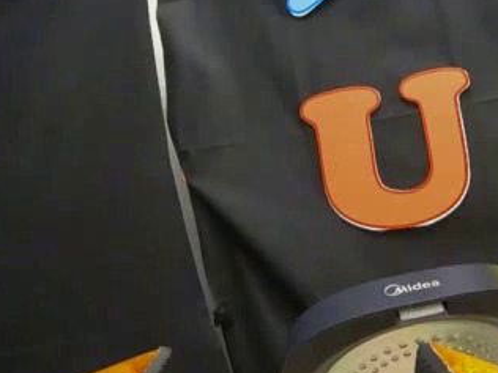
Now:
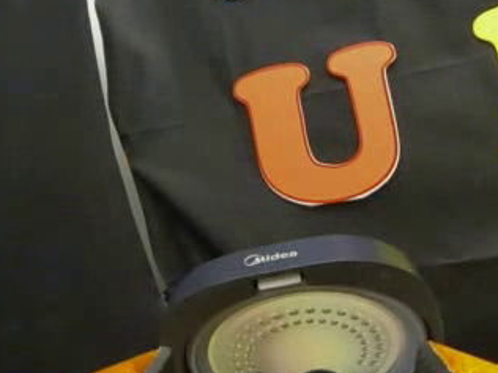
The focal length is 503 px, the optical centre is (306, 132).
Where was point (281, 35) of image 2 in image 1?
[351, 56]
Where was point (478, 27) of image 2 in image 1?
out of view
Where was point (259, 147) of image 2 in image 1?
[325, 169]
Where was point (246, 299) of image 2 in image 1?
[382, 329]
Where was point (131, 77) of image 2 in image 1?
[192, 92]
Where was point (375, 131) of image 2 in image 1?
[446, 157]
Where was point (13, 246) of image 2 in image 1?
[63, 260]
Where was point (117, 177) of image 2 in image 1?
[173, 193]
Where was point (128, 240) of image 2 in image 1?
[180, 257]
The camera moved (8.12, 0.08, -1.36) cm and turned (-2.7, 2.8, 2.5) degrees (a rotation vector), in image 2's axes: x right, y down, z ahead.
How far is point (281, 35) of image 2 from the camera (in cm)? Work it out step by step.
Same point in image 1: (351, 56)
Lens distortion: too large to triangulate
Estimated depth ≈ 93.8 cm
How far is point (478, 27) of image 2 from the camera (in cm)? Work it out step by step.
Same point in image 1: out of view, so can't triangulate
Estimated depth ≈ 78.8 cm
